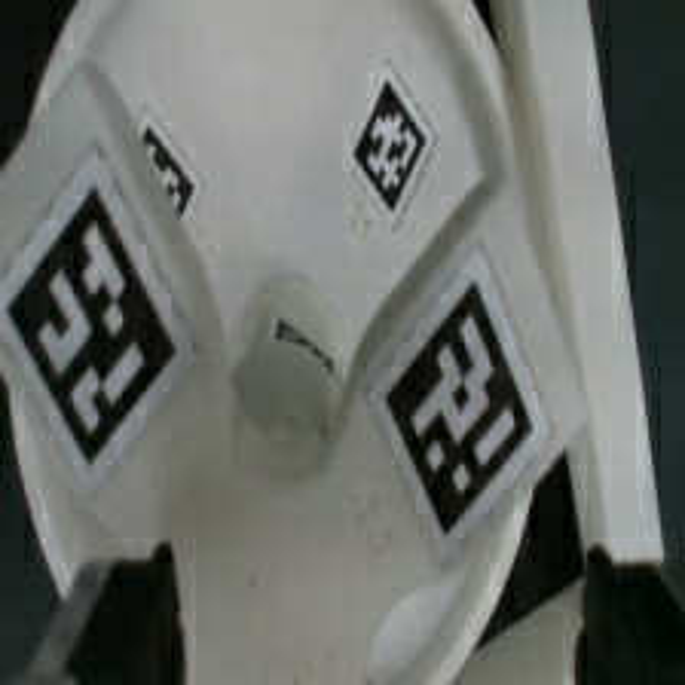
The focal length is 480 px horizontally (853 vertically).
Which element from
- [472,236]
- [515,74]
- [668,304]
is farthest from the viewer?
[668,304]

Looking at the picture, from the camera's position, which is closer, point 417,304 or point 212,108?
point 417,304

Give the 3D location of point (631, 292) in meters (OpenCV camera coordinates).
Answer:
(0.123, -0.011, 0.209)

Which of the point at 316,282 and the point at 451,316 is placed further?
the point at 316,282

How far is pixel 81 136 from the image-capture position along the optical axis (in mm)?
78

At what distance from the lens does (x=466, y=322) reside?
8.8cm

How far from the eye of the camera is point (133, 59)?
17.8cm

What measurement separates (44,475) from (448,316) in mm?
171

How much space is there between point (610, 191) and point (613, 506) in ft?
0.24

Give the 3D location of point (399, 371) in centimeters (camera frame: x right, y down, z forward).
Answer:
(0.9, 0.4, 8.8)

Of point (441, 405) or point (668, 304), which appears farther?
point (668, 304)

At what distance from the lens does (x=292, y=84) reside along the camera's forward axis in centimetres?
18.4

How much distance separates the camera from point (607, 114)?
197 mm

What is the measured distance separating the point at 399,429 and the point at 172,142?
0.13 metres

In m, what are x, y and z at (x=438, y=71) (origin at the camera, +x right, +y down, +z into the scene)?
(0.035, -0.057, 0.186)

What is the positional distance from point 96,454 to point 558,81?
156 millimetres

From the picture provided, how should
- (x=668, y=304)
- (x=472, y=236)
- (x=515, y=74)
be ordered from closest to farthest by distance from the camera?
(x=472, y=236) < (x=515, y=74) < (x=668, y=304)

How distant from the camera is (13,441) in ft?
0.65

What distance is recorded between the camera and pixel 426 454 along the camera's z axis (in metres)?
0.09

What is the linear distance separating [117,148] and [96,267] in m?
0.01

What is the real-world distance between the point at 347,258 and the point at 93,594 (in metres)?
0.14

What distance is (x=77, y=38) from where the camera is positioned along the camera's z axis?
16.8 cm

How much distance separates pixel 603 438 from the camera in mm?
190
